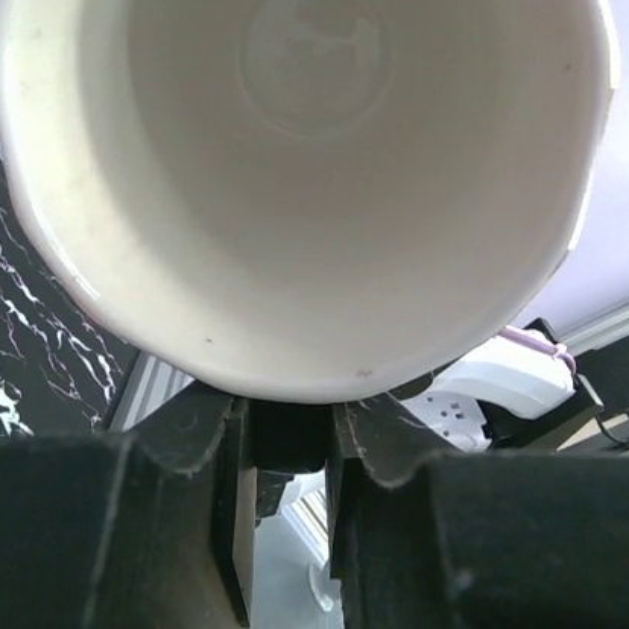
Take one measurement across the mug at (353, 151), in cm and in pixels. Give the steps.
Real span ≈ 7.7 cm
Endpoints: (5, 151), (594, 151)
Span in the image = 594 − 5 = 589 px
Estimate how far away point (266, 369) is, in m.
0.090
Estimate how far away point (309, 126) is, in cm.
9.7
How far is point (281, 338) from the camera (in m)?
0.092
